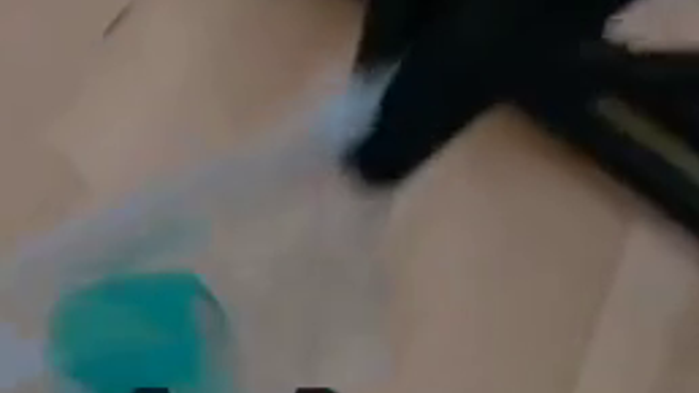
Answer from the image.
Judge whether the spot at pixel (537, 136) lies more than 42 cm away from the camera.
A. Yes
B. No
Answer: A
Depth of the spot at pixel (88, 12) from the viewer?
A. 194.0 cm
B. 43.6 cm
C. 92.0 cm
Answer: B
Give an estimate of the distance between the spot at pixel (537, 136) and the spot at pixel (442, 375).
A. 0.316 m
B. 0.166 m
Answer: B
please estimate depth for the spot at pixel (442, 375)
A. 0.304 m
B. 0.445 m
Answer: B
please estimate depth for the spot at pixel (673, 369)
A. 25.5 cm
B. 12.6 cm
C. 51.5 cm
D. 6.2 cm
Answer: C
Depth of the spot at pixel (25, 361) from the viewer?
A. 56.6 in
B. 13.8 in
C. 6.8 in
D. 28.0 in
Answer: B
